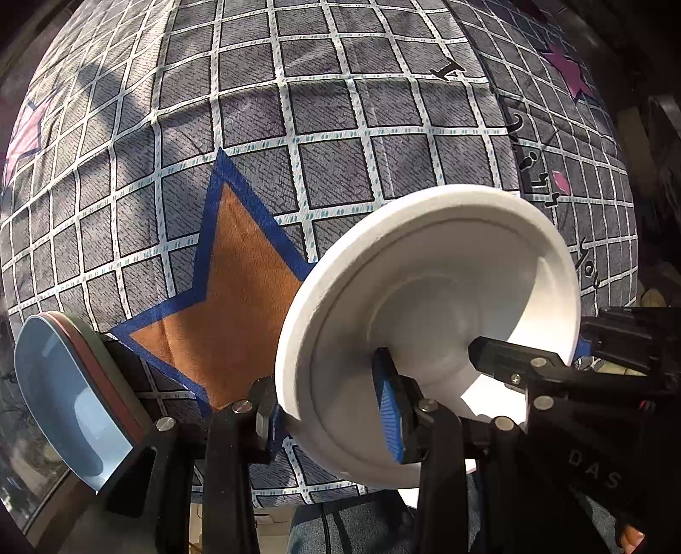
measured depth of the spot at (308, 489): 0.160 metres.
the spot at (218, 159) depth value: 0.125 metres.
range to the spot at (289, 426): 0.088 metres.
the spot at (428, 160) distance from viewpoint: 0.135 metres.
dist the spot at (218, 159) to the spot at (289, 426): 0.137 metres.
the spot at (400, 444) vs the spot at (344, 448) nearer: The spot at (400, 444).
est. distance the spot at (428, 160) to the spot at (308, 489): 0.245 metres.
